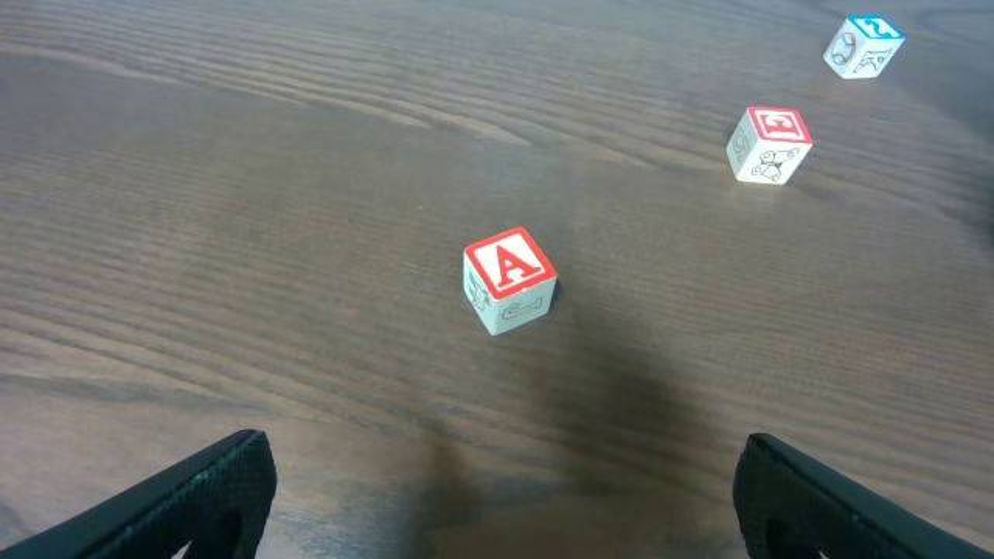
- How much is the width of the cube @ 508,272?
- Approximately 3.9 cm.
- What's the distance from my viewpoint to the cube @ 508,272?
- About 20.7 cm from the camera.
